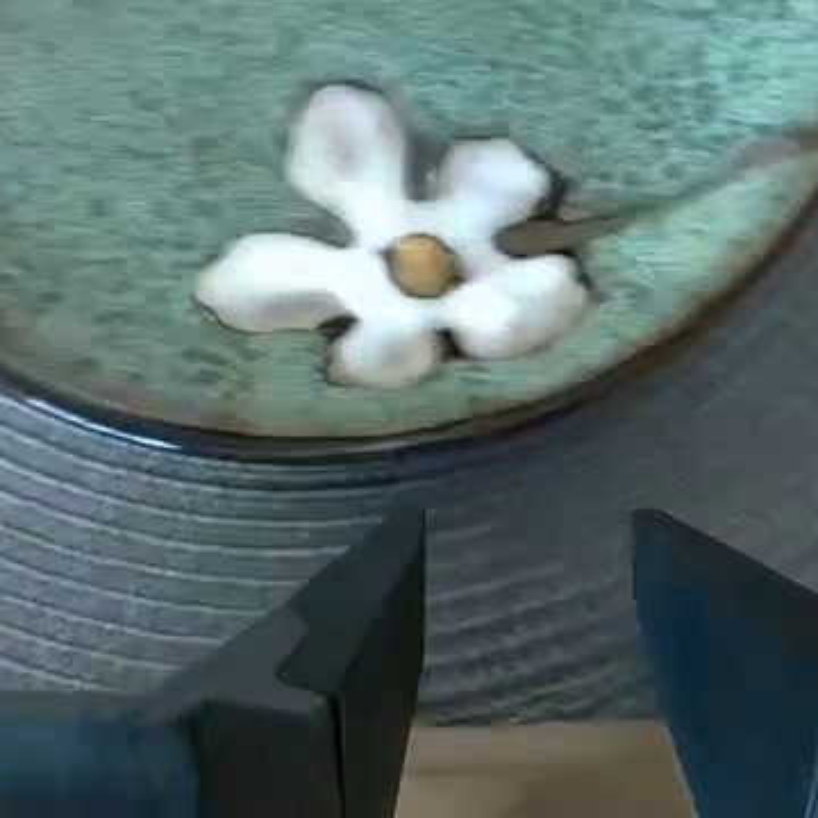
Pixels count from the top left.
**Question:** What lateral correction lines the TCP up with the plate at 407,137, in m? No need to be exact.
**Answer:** Roughly 0.02 m to the left for the plate at 407,137.

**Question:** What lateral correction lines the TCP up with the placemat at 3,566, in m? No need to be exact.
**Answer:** Roughly 0.09 m to the left for the placemat at 3,566.

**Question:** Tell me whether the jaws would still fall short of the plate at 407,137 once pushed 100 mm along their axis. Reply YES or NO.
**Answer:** NO

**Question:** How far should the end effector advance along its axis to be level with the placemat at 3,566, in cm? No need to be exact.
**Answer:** 2 cm in the pointing direction.

